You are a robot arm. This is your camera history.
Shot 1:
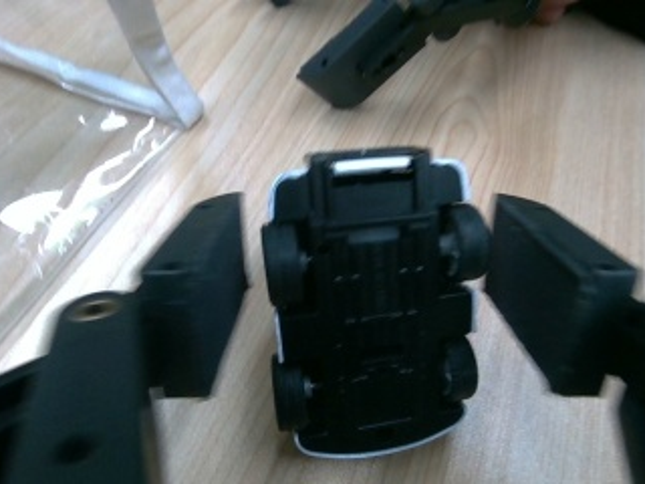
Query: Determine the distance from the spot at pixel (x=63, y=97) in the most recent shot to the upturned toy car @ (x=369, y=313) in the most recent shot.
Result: around 142 mm
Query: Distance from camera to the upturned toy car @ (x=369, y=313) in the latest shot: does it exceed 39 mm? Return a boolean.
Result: true
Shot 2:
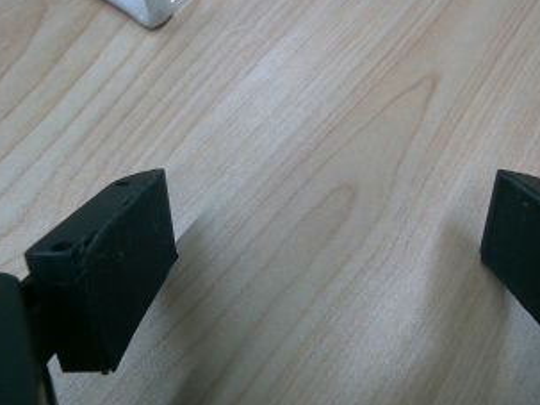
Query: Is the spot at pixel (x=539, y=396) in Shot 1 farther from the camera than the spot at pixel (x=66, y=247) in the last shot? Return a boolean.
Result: true
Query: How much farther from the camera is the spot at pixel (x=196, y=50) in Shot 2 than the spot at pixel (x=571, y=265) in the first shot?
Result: 67 mm
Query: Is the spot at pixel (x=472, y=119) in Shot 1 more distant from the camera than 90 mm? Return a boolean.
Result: true
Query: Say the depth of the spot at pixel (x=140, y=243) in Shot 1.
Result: around 134 mm
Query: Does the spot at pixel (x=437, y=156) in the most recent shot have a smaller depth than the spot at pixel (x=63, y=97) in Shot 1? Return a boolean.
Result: true
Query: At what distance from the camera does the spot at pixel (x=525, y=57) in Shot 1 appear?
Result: around 205 mm
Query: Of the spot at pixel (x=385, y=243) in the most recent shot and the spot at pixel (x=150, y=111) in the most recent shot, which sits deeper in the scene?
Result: the spot at pixel (x=150, y=111) in the most recent shot
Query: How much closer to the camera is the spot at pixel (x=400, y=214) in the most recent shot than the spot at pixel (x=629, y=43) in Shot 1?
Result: 116 mm
